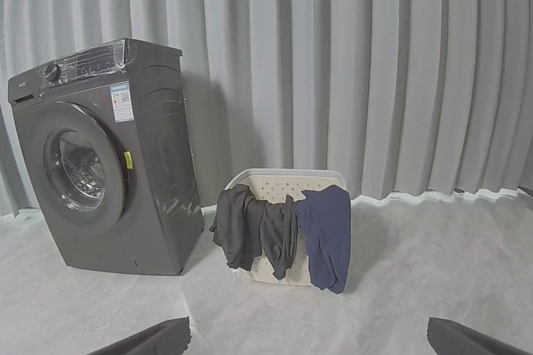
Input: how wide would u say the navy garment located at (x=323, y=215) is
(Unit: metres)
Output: 0.127
